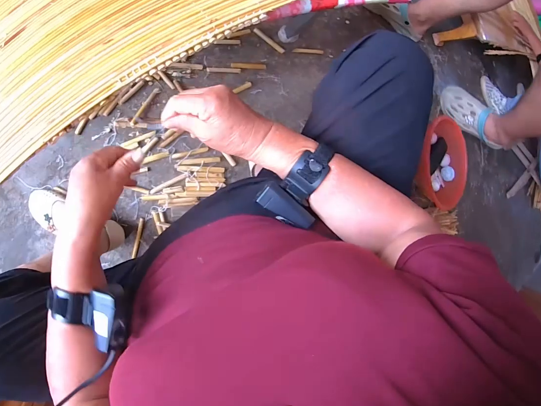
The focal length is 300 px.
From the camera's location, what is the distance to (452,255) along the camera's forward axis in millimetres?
223

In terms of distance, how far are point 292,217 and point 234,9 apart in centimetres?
26.0

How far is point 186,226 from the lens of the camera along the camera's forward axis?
1.186 ft

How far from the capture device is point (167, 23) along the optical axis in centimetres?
29.4

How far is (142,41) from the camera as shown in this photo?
28.9cm

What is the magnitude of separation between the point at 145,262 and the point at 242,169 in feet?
1.264

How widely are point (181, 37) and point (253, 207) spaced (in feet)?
0.721

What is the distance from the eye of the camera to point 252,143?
0.329 m

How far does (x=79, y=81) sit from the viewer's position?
0.273 m

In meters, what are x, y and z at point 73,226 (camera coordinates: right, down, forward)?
(-0.190, 0.023, 0.249)

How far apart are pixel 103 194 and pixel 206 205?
14.5cm

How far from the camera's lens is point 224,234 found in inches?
12.86

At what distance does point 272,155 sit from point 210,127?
2.99 inches

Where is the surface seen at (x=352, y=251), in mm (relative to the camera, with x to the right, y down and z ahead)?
(70, 39, 246)

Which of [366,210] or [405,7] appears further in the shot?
[405,7]

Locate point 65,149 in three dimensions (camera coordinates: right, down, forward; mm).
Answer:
(-453, -127, 558)

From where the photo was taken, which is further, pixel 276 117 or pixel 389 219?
pixel 276 117

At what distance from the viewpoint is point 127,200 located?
2.015 ft

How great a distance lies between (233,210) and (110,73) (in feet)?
0.726

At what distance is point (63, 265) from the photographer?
0.243 m
